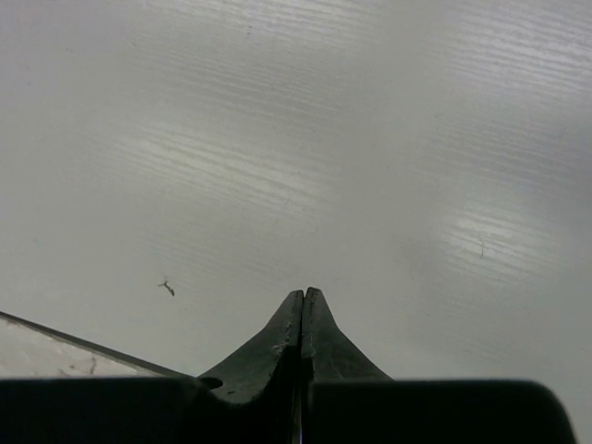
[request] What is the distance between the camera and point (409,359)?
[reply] 28.5 centimeters
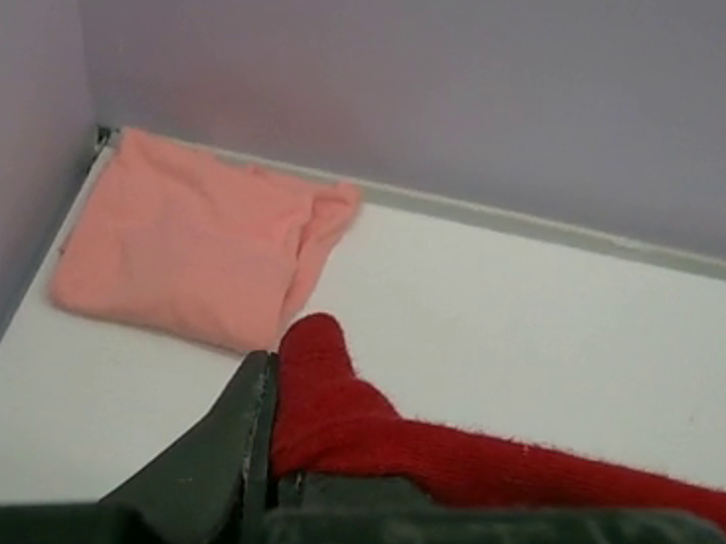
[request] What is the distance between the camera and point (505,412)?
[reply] 71.6 centimeters
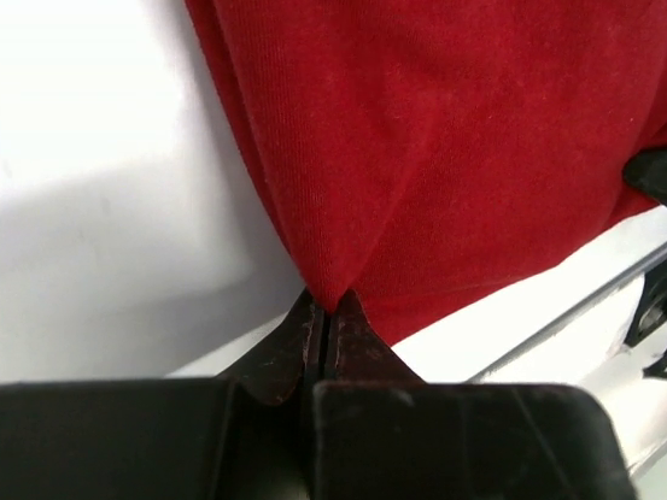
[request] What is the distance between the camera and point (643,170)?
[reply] 20.3 centimeters
